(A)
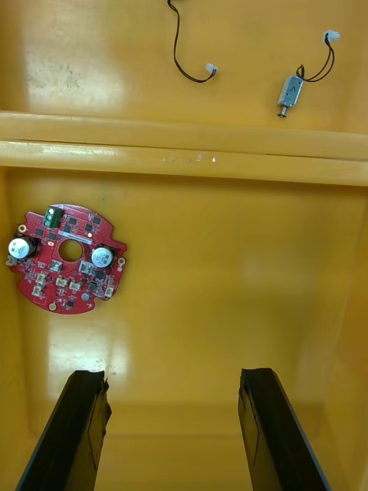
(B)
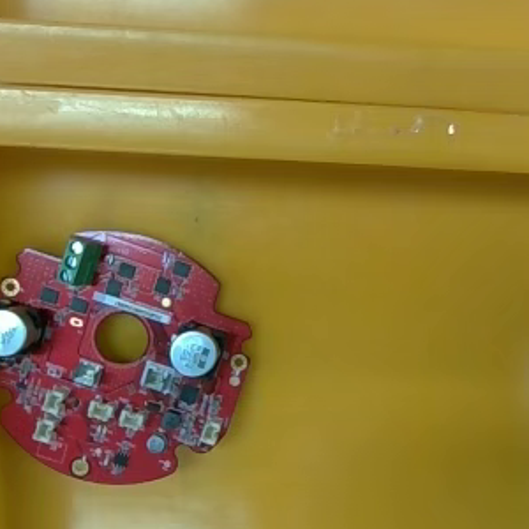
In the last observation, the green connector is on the left.
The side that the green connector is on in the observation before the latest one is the left.
